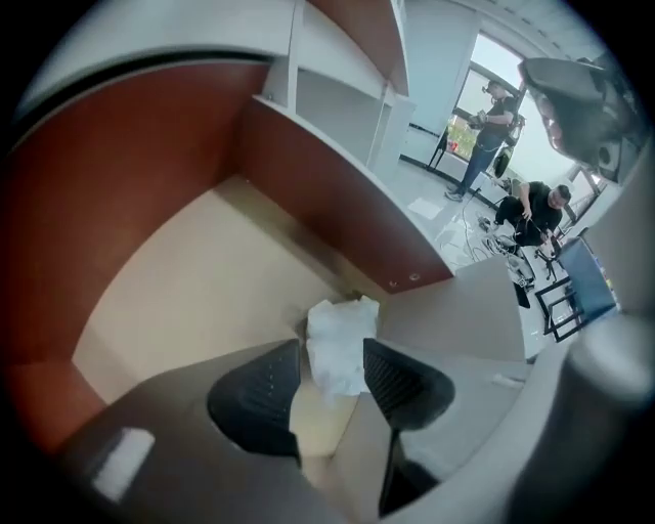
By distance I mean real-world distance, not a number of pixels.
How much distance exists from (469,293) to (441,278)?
1.51 inches

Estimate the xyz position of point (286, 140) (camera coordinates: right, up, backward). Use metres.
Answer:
(-0.037, 0.108, -0.109)

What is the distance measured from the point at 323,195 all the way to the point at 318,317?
11.6 cm

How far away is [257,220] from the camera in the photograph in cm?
15.7

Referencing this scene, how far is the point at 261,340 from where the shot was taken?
132 millimetres

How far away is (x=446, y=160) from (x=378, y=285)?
2700 mm

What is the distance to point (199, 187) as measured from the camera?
0.121 metres

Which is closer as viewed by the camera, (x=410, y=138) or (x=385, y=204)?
(x=385, y=204)

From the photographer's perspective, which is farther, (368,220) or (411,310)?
(411,310)

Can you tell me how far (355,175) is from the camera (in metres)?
0.113

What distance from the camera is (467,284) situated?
125 mm

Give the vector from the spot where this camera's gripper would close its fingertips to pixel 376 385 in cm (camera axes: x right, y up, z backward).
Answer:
(2.0, -1.8, 3.4)

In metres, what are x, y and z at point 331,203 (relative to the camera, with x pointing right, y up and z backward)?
(0.002, 0.061, -0.144)

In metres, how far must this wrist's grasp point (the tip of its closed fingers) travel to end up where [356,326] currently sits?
0.040

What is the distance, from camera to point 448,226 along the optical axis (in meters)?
1.121

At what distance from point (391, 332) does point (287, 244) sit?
0.548 feet

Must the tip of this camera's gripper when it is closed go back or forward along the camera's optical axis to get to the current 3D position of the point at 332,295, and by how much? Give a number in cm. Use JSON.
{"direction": "forward", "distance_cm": 6.8}

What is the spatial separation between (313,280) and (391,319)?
0.383 feet

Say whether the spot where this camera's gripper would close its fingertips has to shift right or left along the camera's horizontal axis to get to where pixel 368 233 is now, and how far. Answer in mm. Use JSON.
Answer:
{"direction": "right", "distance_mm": 33}

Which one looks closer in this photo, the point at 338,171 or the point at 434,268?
the point at 338,171

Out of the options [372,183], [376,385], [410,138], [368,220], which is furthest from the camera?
[410,138]

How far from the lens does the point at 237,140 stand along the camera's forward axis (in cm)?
12.1

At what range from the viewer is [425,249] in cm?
13.7

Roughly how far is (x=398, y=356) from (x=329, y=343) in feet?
0.264

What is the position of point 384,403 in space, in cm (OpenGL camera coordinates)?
(3.0, -7.7, -6.6)

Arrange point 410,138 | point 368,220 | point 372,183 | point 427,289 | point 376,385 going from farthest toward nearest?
point 410,138
point 427,289
point 368,220
point 372,183
point 376,385

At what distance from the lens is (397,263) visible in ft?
0.551
